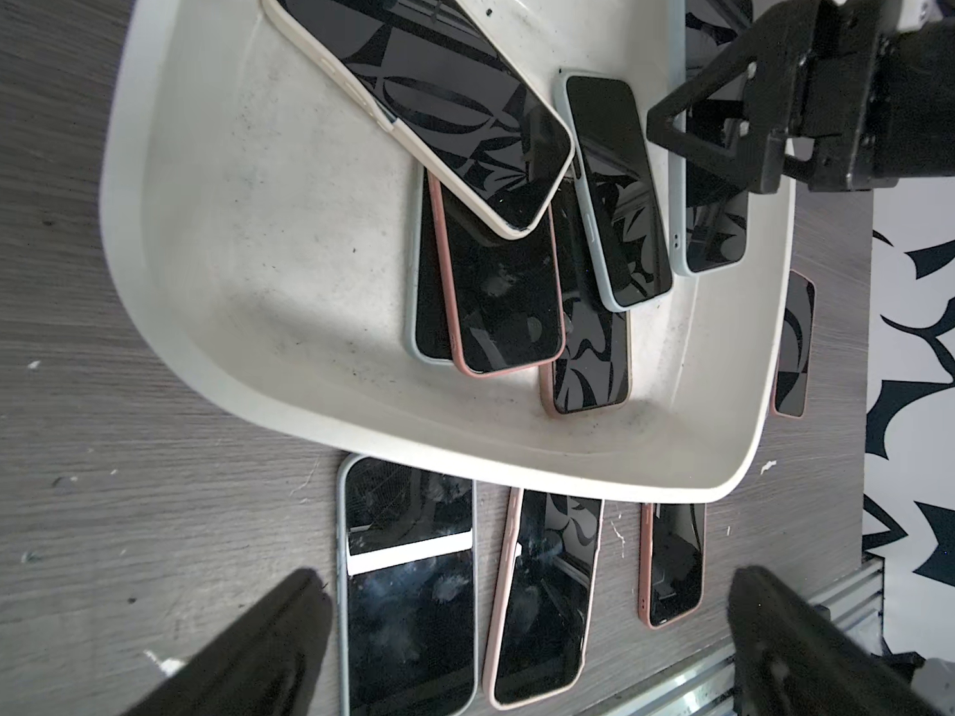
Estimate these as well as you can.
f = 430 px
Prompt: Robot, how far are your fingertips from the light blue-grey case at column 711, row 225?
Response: 22.7 centimeters

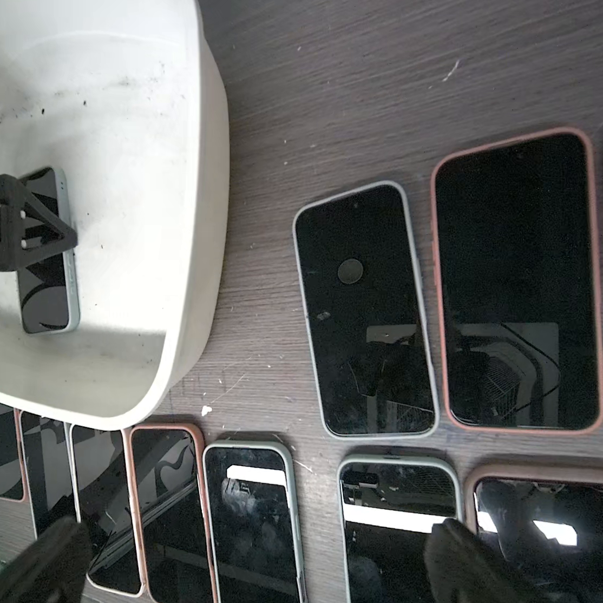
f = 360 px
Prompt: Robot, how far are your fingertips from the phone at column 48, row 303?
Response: 35.2 centimeters

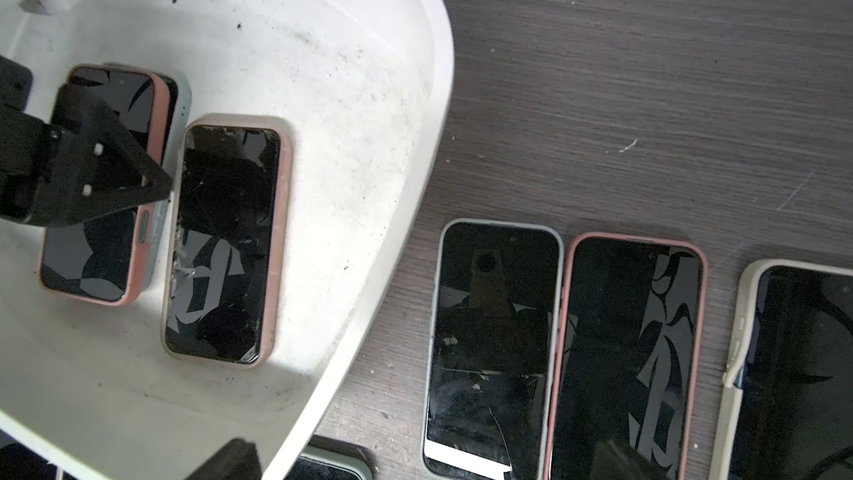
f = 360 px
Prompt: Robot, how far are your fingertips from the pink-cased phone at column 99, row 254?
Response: 27.6 centimeters

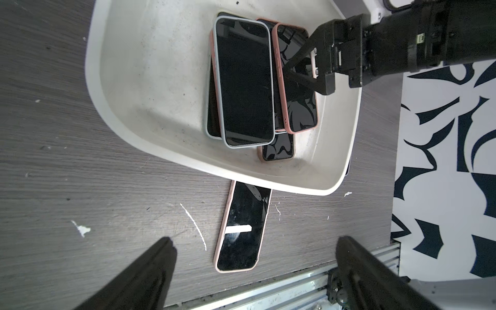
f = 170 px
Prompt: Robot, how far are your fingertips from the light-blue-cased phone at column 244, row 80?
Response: 19.3 centimeters

